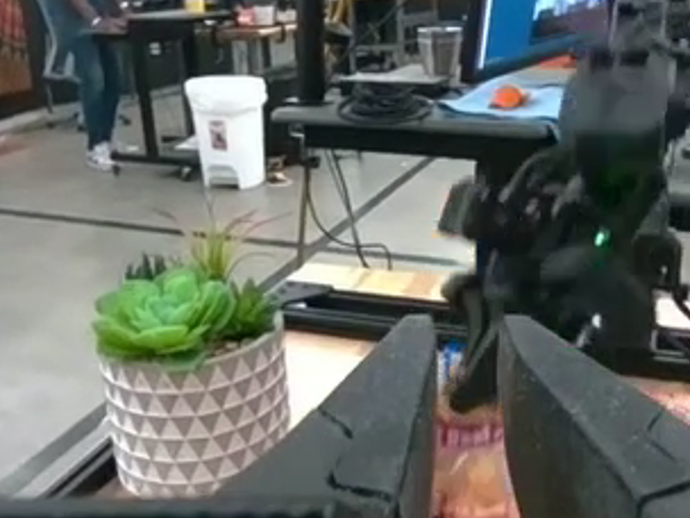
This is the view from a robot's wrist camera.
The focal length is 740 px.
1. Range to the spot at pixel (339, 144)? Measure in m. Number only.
1.18
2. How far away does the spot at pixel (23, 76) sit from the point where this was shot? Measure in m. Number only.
5.76
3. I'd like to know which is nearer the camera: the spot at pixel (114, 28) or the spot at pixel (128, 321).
spot at pixel (128, 321)
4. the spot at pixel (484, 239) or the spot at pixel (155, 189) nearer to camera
spot at pixel (484, 239)
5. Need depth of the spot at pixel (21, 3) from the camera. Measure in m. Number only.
5.61
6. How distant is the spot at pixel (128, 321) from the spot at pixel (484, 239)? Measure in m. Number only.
0.24
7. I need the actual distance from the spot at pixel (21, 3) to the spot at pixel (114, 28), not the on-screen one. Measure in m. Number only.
1.85
